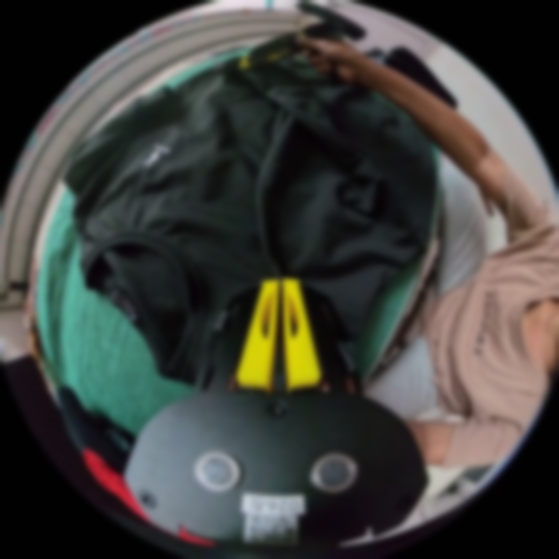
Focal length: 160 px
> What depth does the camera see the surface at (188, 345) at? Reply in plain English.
Looking through the camera, the surface at (188, 345) is about 16.3 centimetres away.
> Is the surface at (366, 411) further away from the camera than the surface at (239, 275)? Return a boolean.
false
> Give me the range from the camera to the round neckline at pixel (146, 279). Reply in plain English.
The z-distance from the camera to the round neckline at pixel (146, 279) is 16.4 centimetres.
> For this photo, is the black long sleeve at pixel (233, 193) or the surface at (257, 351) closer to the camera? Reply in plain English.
Of the two, the black long sleeve at pixel (233, 193) and the surface at (257, 351), the one nearest the camera is the surface at (257, 351).
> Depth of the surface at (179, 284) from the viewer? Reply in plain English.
The range from the camera to the surface at (179, 284) is 17.1 centimetres.
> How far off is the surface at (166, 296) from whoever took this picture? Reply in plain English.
The range from the camera to the surface at (166, 296) is 16.7 centimetres.
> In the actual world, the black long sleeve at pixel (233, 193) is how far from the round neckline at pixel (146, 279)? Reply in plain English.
The vector from the black long sleeve at pixel (233, 193) to the round neckline at pixel (146, 279) has a length of 15.5 centimetres.
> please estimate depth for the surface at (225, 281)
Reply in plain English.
The distance from the camera to the surface at (225, 281) is 18.3 centimetres.
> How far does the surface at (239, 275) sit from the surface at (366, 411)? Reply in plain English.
The estimated distance from the surface at (239, 275) to the surface at (366, 411) is 17.2 centimetres.
